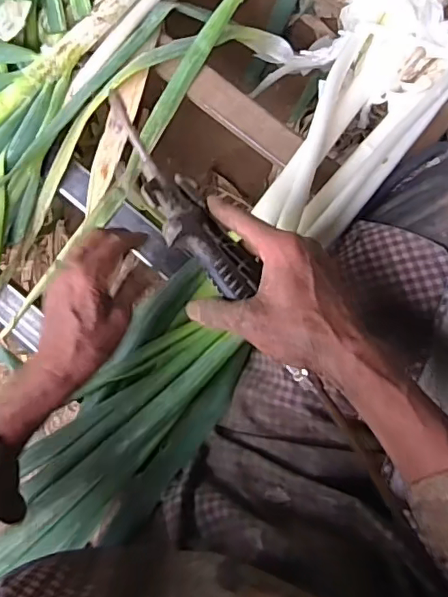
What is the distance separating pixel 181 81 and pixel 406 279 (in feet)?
1.04

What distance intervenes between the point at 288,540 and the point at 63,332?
22.1 cm

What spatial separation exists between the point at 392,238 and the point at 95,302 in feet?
0.86

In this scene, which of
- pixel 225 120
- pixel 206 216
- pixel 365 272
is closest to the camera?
pixel 206 216

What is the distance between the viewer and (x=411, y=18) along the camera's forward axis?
1.670ft

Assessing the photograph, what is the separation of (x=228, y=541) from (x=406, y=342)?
20.7cm

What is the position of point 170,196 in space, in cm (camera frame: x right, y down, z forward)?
(-4.1, -8.1, 40.1)

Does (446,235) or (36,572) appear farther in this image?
(446,235)

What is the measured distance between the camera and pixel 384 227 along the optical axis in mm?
479

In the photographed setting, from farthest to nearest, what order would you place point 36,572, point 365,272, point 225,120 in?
point 225,120 > point 365,272 > point 36,572

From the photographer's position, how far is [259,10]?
2.775 feet

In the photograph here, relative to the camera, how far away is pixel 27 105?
53.6 centimetres

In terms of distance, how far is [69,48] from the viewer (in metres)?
0.53

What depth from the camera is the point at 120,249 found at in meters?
0.46

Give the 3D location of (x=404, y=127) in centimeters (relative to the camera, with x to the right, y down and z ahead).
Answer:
(17.3, -16.6, 49.1)

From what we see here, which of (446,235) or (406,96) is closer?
(446,235)

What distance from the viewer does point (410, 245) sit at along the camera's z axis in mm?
461

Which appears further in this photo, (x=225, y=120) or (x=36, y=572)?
(x=225, y=120)

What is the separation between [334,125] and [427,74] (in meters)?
0.11

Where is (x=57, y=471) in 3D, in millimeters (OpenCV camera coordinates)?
(-152, 153, 512)

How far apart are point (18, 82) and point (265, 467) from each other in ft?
1.45

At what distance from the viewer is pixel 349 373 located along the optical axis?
0.35 meters

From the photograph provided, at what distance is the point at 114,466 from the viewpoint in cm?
48.7
